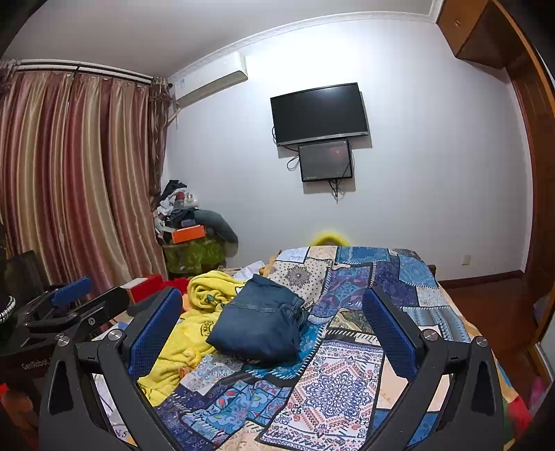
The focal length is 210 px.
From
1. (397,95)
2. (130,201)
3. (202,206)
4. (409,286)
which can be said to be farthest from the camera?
(202,206)

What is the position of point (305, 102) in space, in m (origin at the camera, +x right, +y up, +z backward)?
(0.274, 1.001, -1.462)

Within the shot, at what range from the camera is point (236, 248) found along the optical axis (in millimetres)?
2068

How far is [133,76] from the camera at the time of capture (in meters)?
1.488

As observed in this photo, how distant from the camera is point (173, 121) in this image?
2.057 metres

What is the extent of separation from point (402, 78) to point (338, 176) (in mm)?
1053

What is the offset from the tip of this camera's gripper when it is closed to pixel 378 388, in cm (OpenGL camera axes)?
(21.3, -27.9, -16.5)

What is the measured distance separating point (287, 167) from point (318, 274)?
3.627 feet

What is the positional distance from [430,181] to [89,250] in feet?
8.890

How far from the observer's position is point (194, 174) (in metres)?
2.082

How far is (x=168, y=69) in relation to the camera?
1.707 meters

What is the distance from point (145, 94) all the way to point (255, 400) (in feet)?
8.344

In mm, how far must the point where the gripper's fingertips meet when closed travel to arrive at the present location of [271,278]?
732

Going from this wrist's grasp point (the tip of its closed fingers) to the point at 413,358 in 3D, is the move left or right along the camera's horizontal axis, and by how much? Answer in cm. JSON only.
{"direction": "right", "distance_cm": 5.2}

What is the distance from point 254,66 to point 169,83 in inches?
44.85

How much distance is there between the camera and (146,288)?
3.681ft

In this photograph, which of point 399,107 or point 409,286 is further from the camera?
point 399,107

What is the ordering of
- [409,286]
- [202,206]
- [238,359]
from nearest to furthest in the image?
[238,359], [409,286], [202,206]

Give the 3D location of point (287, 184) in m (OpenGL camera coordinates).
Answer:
(0.141, 0.371, -1.746)

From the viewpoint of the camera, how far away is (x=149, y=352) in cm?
7.3

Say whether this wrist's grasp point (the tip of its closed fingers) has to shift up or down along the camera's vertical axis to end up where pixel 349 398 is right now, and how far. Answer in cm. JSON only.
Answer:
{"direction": "down", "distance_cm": 28.3}

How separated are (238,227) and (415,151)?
1683 mm

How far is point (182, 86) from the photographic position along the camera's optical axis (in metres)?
1.765

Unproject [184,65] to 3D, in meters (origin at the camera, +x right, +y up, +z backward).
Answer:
(-0.955, 1.826, -1.727)

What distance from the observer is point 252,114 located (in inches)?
67.39

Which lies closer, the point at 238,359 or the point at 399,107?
the point at 238,359
